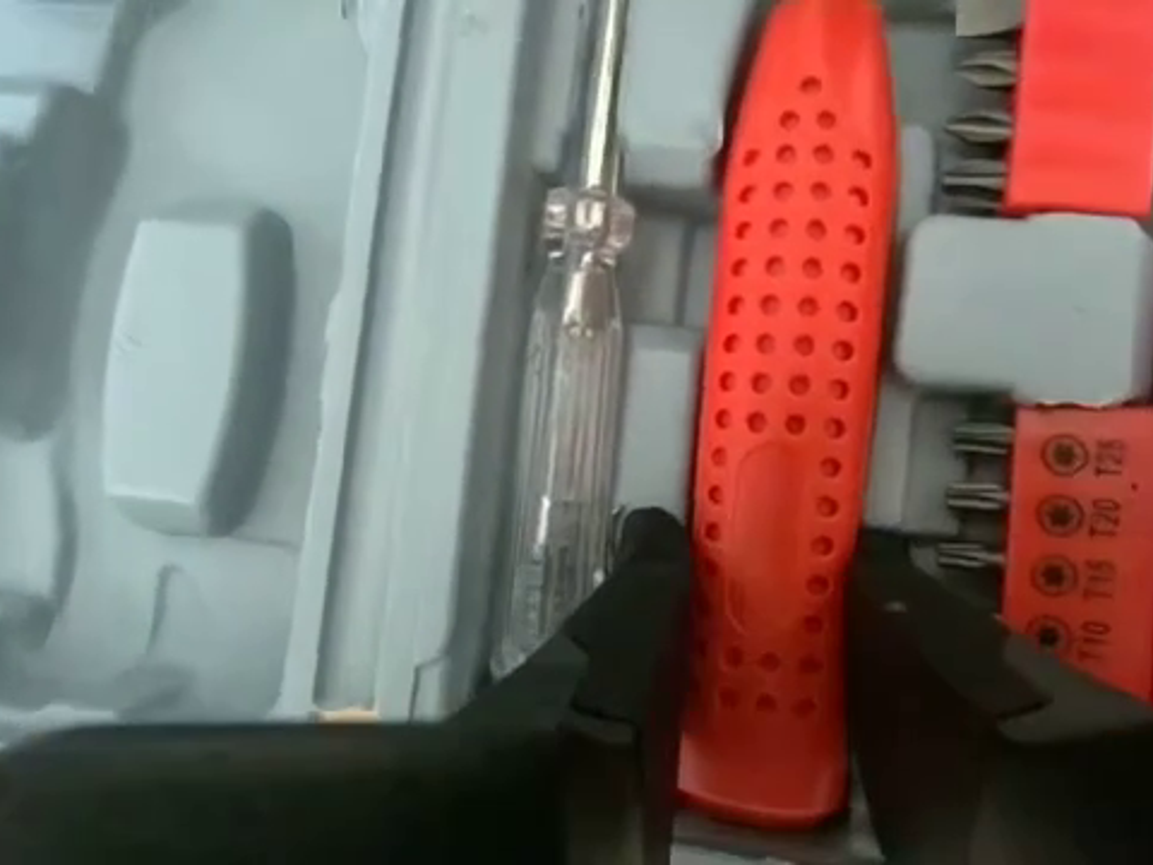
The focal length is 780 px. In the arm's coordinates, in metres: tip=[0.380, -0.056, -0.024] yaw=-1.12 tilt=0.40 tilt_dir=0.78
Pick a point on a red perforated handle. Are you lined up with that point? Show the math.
Red perforated handle: pixel (777, 361)
Spot straight below the gripper: (767, 575)
Offset right in the image ≈ 0.002 m
Offset up in the image ≈ 0.028 m
Image right, in the arm's axes = (cos(yaw), sin(yaw)) = (cos(-1.12), sin(-1.12)) = (0.436, -0.900)
Image up, in the arm's axes = (-sin(yaw), cos(yaw)) = (0.900, 0.436)
Move = offset right × image right + offset up × image up = 0.002 × (0.436, -0.900) + 0.028 × (0.900, 0.436) = (0.026, 0.010) m
Goal = tip + move = (0.380, -0.056) + (0.026, 0.010) = (0.406, -0.046) m
Length of the move = √(0.026² + 0.010²) = 0.028 m
Lined up (within 0.02 m)? 0.028 ≥ 0.02, so no
